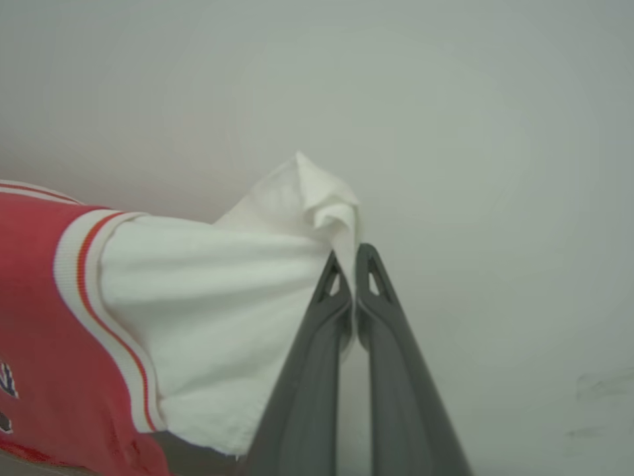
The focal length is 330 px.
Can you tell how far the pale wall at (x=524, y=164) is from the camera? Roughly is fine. 10 in
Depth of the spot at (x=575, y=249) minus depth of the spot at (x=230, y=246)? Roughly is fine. 5 in
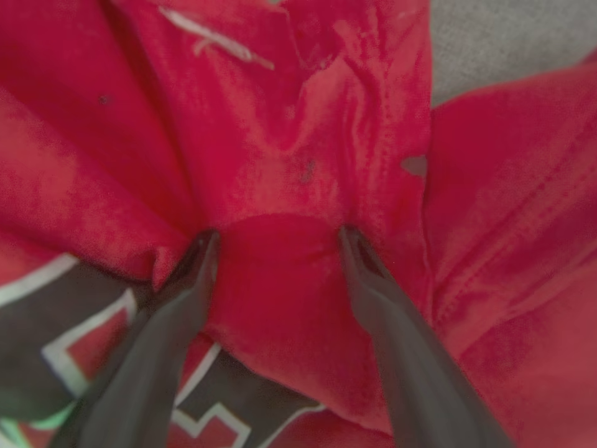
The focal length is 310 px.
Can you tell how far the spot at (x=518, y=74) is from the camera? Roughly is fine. 4 in
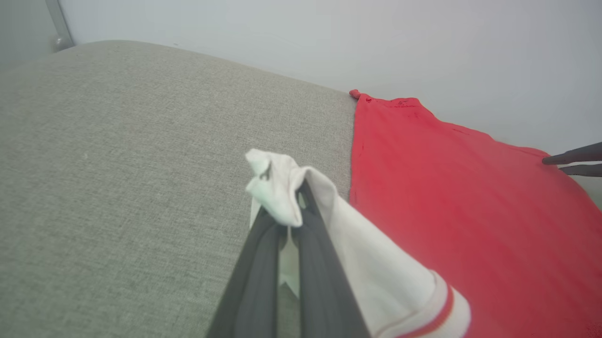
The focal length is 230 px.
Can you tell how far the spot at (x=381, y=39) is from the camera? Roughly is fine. 18 in
